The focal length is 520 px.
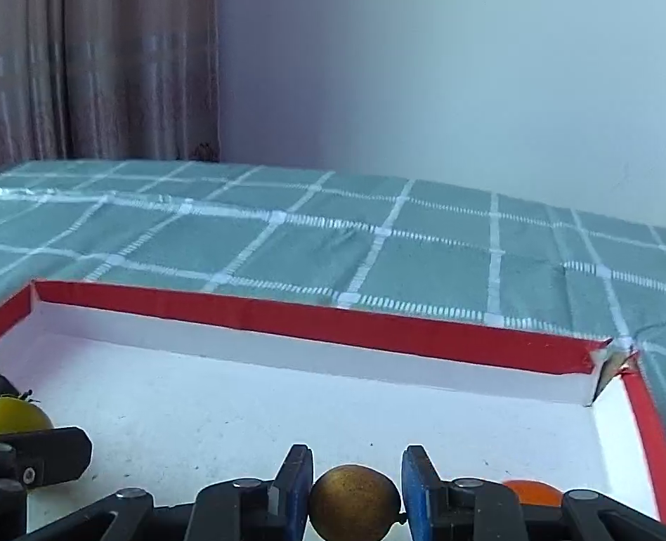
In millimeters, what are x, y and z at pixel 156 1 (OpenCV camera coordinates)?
(-416, -644, 1075)

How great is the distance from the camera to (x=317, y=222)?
1.435 feet

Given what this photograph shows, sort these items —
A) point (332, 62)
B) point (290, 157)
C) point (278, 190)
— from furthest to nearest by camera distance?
point (290, 157) > point (332, 62) > point (278, 190)

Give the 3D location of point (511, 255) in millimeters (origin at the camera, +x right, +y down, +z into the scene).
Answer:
(139, -14, 397)

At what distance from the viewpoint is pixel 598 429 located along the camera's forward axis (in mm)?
215

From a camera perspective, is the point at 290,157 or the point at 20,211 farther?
the point at 290,157

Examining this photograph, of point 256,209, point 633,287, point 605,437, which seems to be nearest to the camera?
point 605,437

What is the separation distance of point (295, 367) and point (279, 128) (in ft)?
3.539

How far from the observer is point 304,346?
0.252m

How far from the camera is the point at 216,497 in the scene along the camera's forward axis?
85 millimetres

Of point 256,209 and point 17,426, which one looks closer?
point 17,426

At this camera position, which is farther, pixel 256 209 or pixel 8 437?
pixel 256 209

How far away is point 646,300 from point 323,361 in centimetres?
25.9

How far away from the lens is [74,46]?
907mm

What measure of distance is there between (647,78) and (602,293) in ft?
2.289

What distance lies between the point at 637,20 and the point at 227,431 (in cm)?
97.5

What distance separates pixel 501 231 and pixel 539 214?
8.9 centimetres

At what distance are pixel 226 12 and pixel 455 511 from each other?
1.341 m

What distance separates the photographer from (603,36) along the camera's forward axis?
2.670 ft

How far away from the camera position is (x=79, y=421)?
0.215 meters

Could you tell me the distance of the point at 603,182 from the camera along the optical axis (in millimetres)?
914

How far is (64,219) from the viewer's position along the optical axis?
17.66 inches

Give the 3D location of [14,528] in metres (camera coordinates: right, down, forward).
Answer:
(-0.075, 0.057, 0.095)
